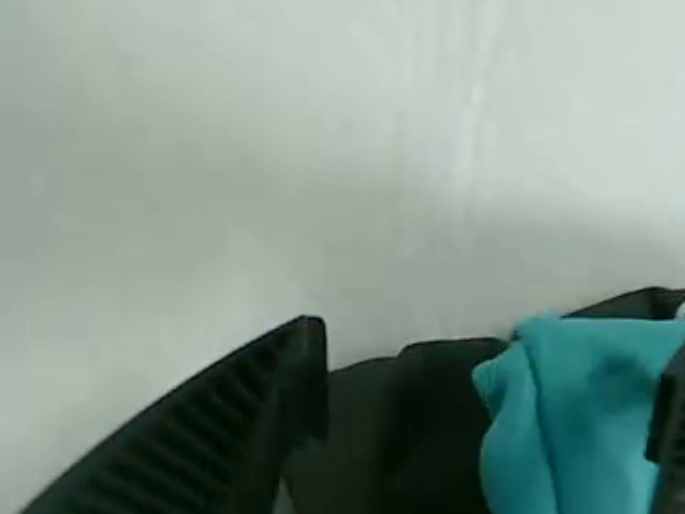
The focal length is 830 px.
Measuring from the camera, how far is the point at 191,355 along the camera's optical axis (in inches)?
7.00

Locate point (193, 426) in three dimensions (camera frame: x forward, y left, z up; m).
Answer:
(0.106, 0.019, -0.021)

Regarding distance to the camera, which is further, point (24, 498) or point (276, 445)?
point (24, 498)

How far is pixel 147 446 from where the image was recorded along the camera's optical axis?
10.2 centimetres

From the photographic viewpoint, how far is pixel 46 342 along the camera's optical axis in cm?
17.5

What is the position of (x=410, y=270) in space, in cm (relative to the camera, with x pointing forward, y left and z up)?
(18.2, -1.5, -0.3)

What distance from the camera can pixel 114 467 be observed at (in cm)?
9.8

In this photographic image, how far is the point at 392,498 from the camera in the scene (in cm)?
15.9

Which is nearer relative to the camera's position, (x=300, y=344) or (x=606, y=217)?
(x=300, y=344)

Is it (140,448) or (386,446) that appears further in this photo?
(386,446)

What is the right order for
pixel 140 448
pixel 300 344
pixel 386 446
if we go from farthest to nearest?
pixel 386 446, pixel 300 344, pixel 140 448

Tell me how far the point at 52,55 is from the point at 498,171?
10.0cm

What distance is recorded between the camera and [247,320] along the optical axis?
179 millimetres

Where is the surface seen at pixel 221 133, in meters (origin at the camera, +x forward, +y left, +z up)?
(0.179, 0.026, 0.027)

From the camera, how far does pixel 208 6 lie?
0.180 meters

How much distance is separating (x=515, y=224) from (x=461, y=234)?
0.49 inches

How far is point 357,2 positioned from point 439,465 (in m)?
0.101

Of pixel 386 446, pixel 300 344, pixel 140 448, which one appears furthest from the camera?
pixel 386 446

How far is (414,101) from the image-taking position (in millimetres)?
183

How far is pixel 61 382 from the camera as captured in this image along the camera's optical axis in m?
0.176

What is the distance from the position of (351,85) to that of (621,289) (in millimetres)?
76

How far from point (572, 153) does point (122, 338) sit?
0.107m

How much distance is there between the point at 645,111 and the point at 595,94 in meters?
0.012
